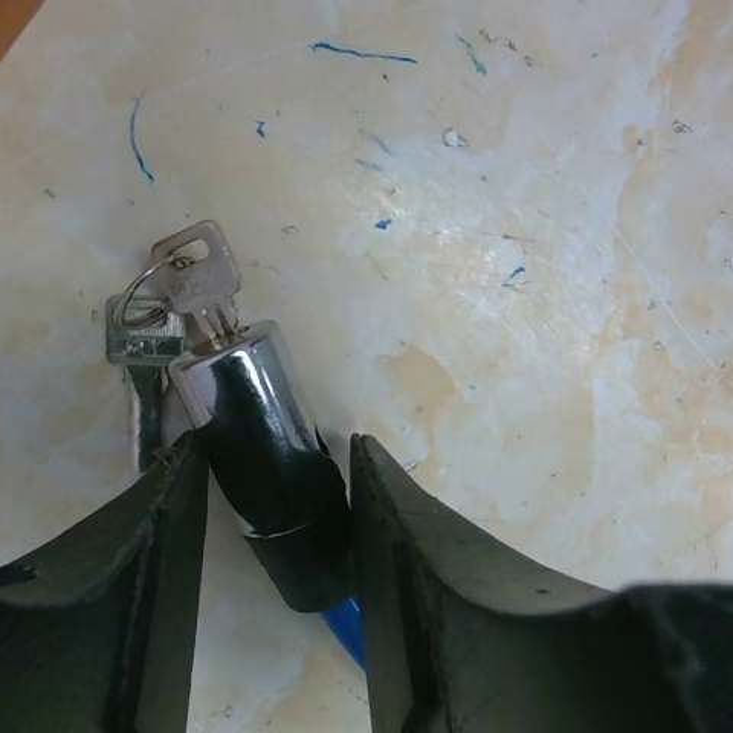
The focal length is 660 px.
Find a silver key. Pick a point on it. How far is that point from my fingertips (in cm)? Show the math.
Where the fingertips would meet: at (279, 452), depth ≈ 14.9 cm
Silver key: at (203, 281), depth ≈ 13.8 cm
Ahead = object depth - fingertip depth = 13.8 - 14.9 = -1.1 cm
Right of the fingertips ≈ -1.6 cm
Down from the fingertips ≈ -3.7 cm
Distance = √(ahead² + right² + down²) = √((-1.1)² + (-1.6)² + (-3.7)²) = 4.2 cm
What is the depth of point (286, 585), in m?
0.14
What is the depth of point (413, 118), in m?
0.15
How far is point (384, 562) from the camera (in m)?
0.09
